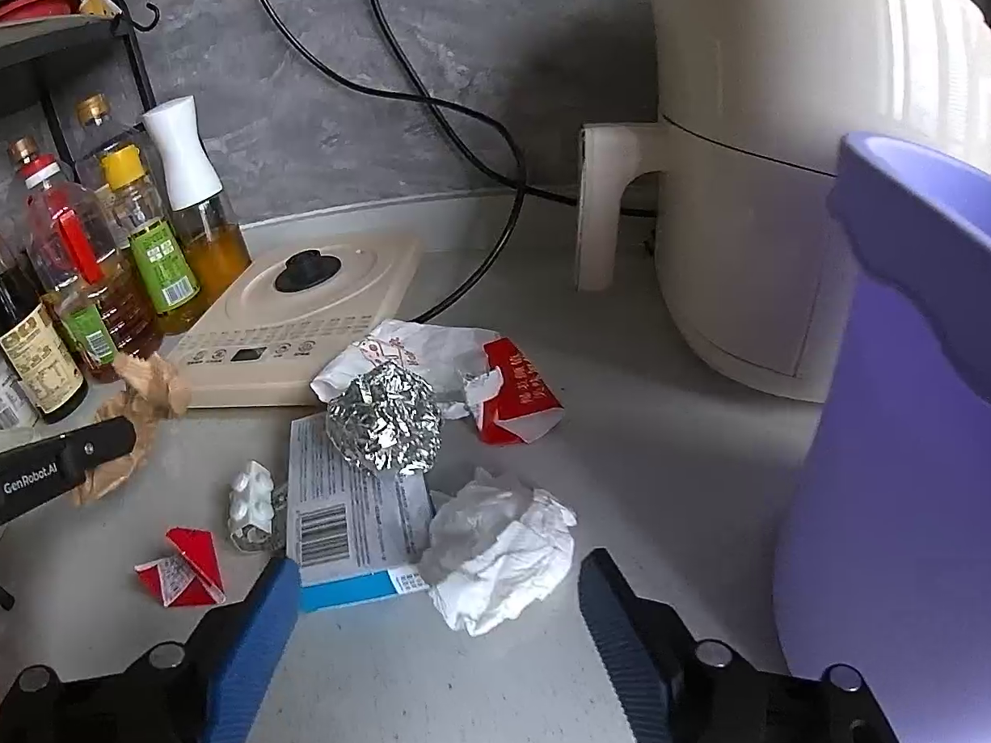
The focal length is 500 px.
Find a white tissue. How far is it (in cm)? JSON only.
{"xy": [498, 552], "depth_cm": 17.4}
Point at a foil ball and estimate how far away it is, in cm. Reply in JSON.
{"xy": [385, 424], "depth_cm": 19.2}
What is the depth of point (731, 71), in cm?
14.4
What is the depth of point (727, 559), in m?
0.178
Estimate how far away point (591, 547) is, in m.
0.197
